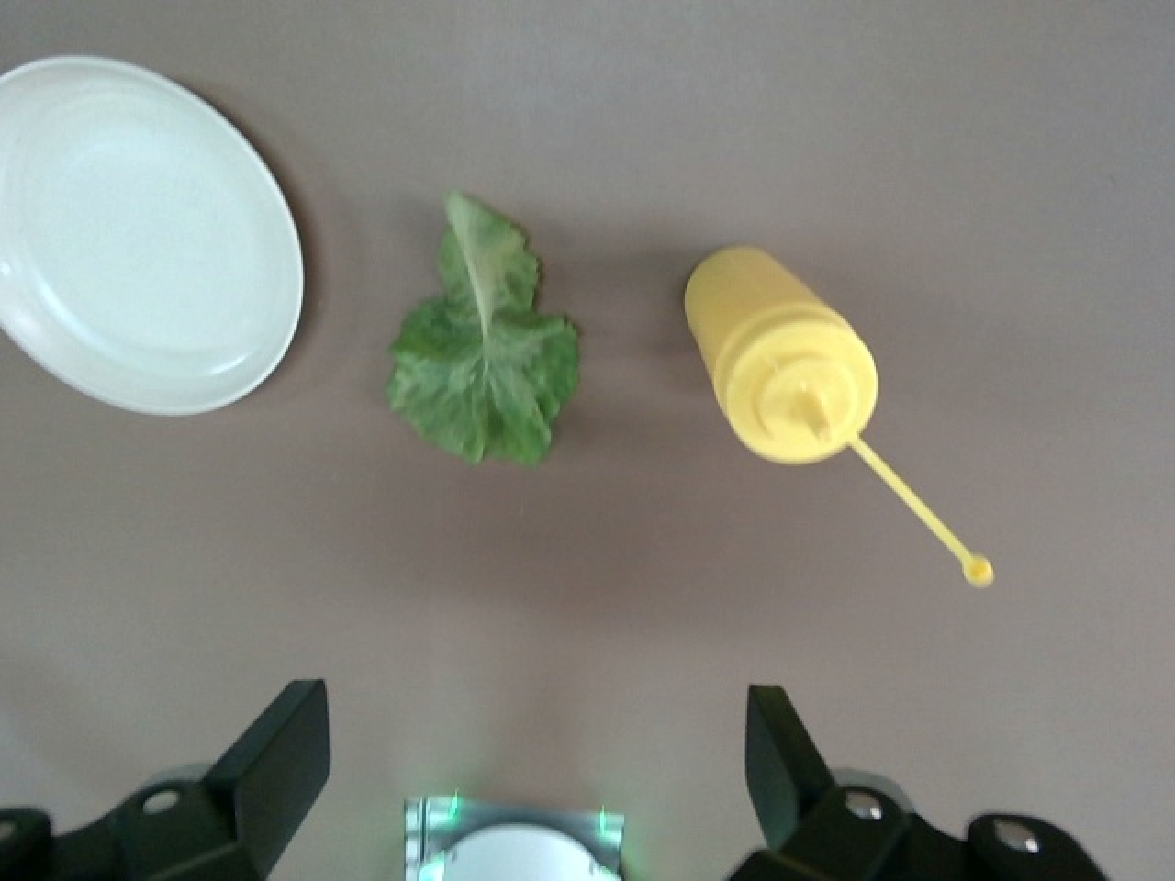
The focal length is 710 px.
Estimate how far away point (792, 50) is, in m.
0.378
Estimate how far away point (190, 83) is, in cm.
39.1
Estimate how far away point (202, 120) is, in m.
0.384
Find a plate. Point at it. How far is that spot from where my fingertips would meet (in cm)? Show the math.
Where the fingertips would meet: at (545, 702), depth ≈ 16.4 cm
Plate: at (153, 256), depth ≈ 42.6 cm
Ahead = object depth - fingertip depth = 42.6 - 16.4 = 26.2 cm
Right of the fingertips ≈ -25.5 cm
Down from the fingertips ≈ -17.3 cm
Straight-line distance = √(ahead² + right² + down²) = √(26.2² + (-25.5)² + (-17.3)²) = 40.4 cm
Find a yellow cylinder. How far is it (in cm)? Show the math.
Location: (794, 375)
Opposite edges: (718, 398), (831, 310)
Size in the image = √((831 - 718)² + (398 - 310)²) = 143 px
Actual size ≈ 5.9 cm
Distance = focal length × actual size / size in the image = 710 × 5.9 / 143 = 29.3 cm
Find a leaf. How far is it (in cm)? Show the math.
Location: (483, 380)
Opposite edges: (451, 453), (527, 250)
Size in the image = √((527 - 451)² + (453 - 250)²) = 217 px
Actual size ≈ 14.3 cm
Distance = focal length × actual size / size in the image = 710 × 14.3 / 217 = 46.8 cm
